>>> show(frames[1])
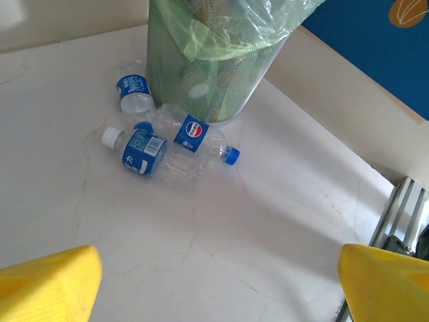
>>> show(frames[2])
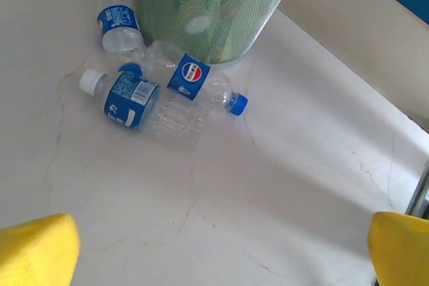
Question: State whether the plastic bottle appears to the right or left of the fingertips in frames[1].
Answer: left

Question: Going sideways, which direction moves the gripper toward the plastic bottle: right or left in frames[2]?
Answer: left

